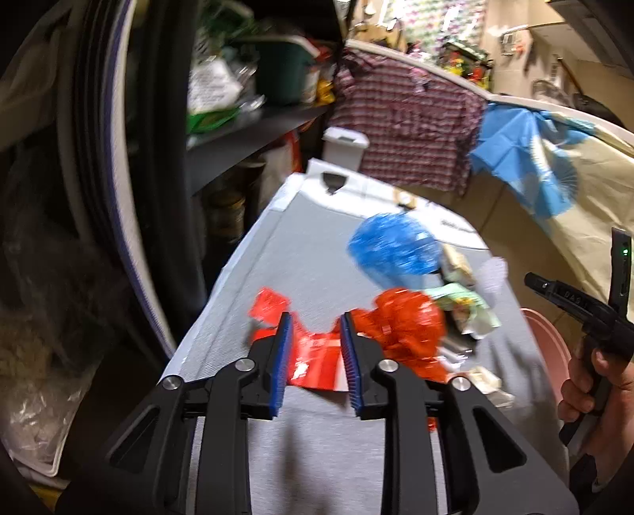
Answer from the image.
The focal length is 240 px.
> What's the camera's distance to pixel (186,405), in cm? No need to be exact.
6 centimeters or so.
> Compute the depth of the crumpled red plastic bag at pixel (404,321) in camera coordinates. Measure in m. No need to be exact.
About 0.18 meters from the camera.
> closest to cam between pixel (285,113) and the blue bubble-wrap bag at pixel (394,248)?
The blue bubble-wrap bag at pixel (394,248) sits closer.
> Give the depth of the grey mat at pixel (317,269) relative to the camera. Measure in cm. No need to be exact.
The grey mat at pixel (317,269) sits about 30 centimeters away.
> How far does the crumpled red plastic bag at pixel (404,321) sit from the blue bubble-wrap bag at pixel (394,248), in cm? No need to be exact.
14 centimeters
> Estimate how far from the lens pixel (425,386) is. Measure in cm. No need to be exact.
It's roughly 7 centimeters from the lens.
